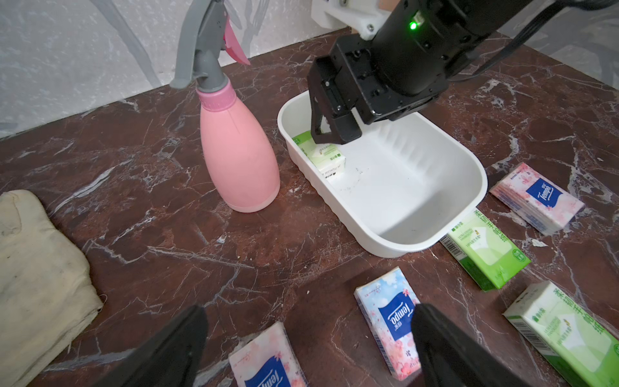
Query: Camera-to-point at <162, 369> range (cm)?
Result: 6.9 cm
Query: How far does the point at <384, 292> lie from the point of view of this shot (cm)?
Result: 21.3 cm
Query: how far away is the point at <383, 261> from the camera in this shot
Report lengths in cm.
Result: 25.6 cm
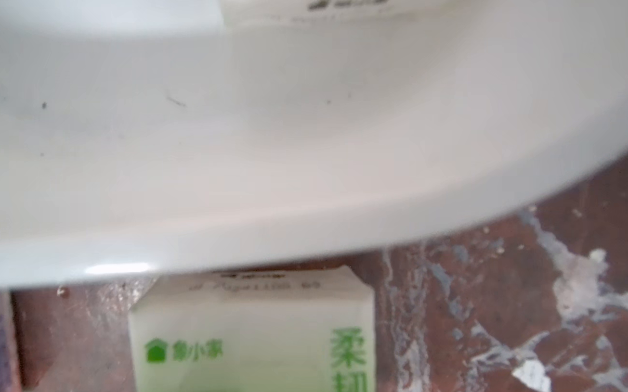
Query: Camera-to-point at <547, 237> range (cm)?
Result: 11.4 cm
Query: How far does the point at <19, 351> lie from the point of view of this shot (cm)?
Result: 9.7 cm
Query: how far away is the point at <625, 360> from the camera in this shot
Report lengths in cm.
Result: 12.6 cm
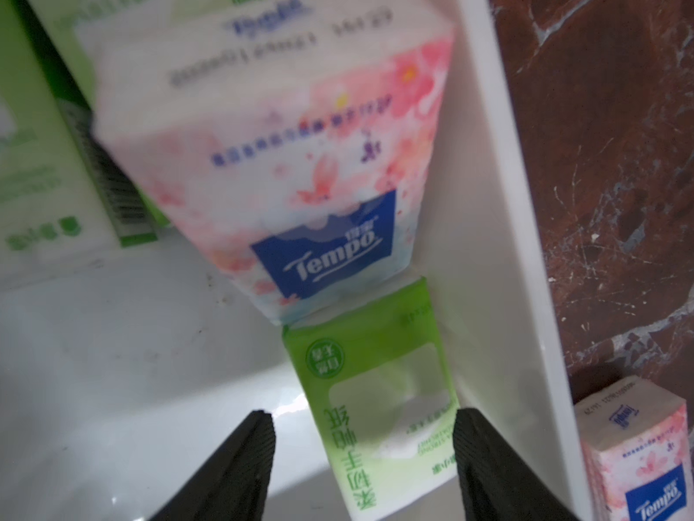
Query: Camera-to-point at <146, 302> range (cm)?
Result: 10.9 cm
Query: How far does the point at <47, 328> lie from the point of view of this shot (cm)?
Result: 10.5 cm
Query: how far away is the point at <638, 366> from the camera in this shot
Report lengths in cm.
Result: 15.6 cm
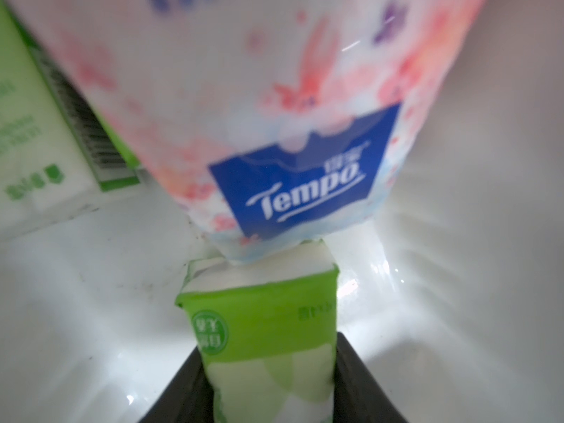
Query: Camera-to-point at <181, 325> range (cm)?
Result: 10.4 cm
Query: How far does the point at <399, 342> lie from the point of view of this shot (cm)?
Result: 11.0 cm
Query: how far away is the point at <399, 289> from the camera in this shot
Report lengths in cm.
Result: 10.2 cm
